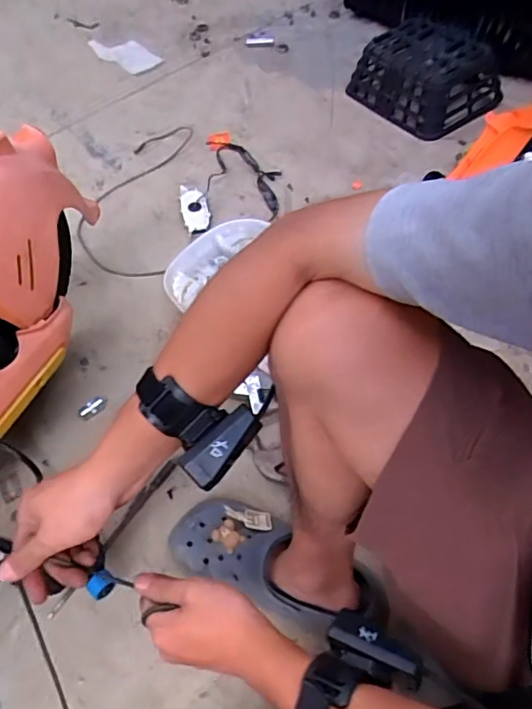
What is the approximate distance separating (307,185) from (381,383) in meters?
0.927

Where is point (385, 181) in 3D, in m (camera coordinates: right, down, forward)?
(0.268, -0.388, 1.203)

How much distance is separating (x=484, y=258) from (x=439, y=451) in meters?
0.127

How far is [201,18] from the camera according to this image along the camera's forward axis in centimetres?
187.6

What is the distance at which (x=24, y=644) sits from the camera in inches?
25.22

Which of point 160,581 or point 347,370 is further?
point 160,581

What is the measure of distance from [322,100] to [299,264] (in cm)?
120.7

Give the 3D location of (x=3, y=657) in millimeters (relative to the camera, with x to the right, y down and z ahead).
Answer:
(-313, 361, 636)

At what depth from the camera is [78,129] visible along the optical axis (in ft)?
4.446

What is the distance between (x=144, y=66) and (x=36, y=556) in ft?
5.027

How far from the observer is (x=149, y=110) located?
1.382 meters

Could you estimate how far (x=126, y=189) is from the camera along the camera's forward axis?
1.191m

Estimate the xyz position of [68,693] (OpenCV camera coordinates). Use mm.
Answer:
(-227, 391, 617)

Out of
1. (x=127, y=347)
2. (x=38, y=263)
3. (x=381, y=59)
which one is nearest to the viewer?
(x=38, y=263)

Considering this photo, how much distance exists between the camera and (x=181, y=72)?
1575 mm

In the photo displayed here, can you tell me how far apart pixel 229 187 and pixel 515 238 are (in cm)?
96.2

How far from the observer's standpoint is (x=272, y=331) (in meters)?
0.396

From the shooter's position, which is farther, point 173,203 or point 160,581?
point 173,203

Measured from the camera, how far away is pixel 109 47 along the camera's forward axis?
5.550 ft

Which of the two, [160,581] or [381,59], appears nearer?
[160,581]

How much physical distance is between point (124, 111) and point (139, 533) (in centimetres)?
110.1

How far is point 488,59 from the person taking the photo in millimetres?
1250

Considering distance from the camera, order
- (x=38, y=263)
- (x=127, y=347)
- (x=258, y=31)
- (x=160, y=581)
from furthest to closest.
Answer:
(x=258, y=31) > (x=127, y=347) > (x=38, y=263) > (x=160, y=581)
